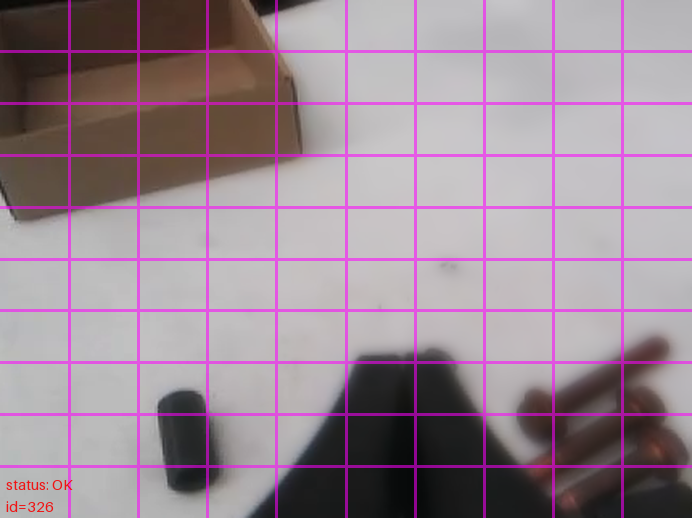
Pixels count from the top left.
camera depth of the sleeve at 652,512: 0.253 metres
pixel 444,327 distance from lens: 0.336 metres
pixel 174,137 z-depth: 0.389 metres
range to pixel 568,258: 0.363 metres
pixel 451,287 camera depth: 0.353 metres
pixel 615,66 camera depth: 0.490 metres
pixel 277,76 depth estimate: 0.420 metres
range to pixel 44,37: 0.470 metres
